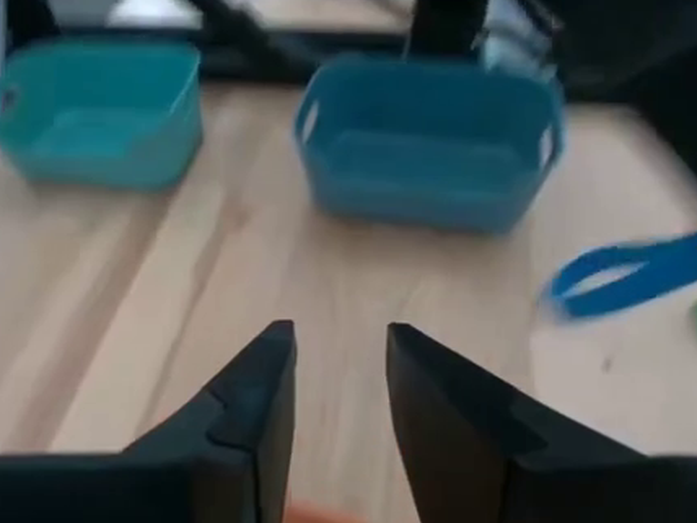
the spot at (561, 315) z-depth: 11.9 inches
range to the spot at (230, 87): 17.8 inches
further back: the spot at (127, 183) or the spot at (280, 300): The spot at (127, 183)
